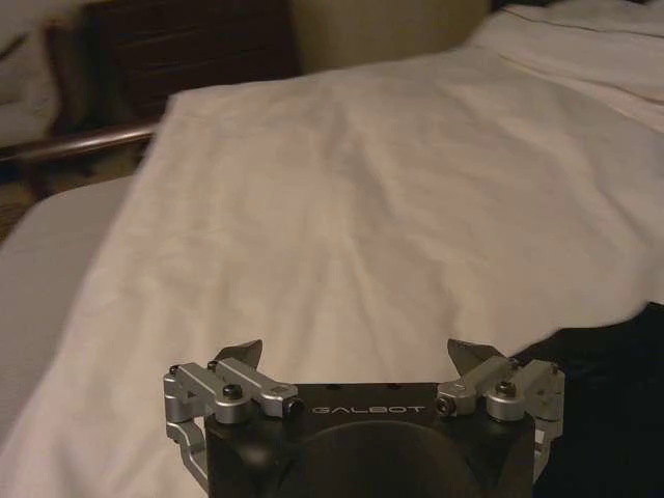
[request] Pixel <282, 242> is how far from the camera? (in cm) Roughly is fine.
[reply] 60 cm
[request] Is the duvet located at <363, 208> in excess of 100 cm from the lens? True or false?
[reply] false
[request] I need to know which of pixel <488, 131> and pixel <19, 131> is farther from the camera.
[reply] pixel <19, 131>
[request] Find the distance between pixel <35, 38> and the camera. (in cm) Roughly is fine.
[reply] 207 cm
[request] Estimate how far from the lens pixel <230, 103> is. (in cm) Roughly is fine.
[reply] 116 cm
[request] Please tell me the depth of pixel <175, 261> as seen from the camera. (in cm) Roughly is fine.
[reply] 60 cm
[request] Depth of pixel <240, 295> from the viewer? (in cm) Roughly is fine.
[reply] 52 cm
